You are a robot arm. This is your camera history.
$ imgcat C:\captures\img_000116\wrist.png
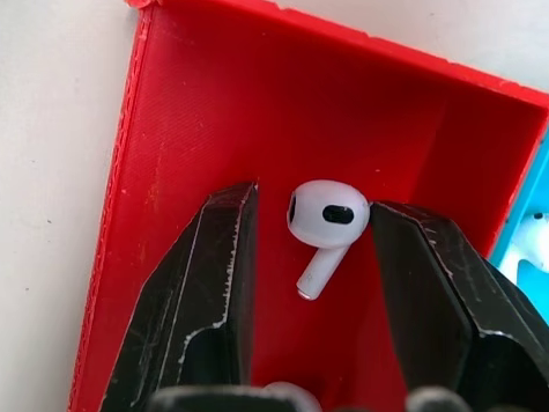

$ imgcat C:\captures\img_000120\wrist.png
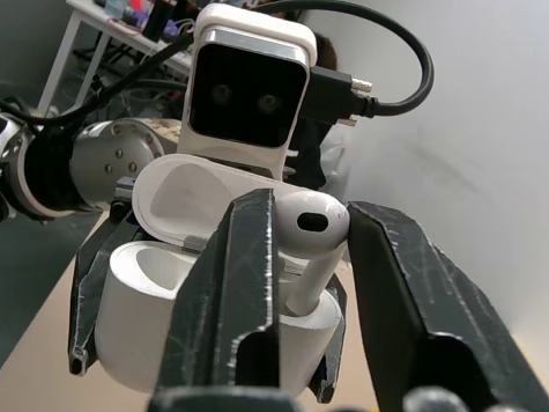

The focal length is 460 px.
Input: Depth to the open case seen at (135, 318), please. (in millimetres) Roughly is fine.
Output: approximately 97 mm
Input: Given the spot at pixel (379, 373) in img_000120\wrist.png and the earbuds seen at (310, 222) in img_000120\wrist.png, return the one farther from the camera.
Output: the earbuds seen at (310, 222) in img_000120\wrist.png
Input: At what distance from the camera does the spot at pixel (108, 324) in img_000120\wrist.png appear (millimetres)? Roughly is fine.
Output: approximately 101 mm
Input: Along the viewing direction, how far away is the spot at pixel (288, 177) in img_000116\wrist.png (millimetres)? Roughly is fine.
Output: approximately 108 mm
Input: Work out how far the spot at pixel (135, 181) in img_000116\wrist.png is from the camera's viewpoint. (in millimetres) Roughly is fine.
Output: approximately 104 mm
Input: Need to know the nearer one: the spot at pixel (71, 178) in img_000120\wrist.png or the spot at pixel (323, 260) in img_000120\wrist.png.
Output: the spot at pixel (323, 260) in img_000120\wrist.png
